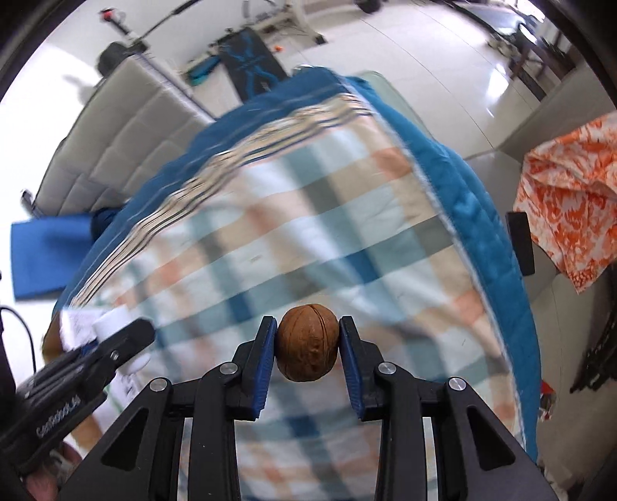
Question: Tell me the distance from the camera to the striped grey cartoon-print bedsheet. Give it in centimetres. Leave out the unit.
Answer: Not in frame

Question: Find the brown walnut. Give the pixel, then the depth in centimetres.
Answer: (x=306, y=342), 10.3 cm

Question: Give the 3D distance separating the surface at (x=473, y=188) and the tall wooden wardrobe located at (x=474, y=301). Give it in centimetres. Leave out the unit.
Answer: Not found

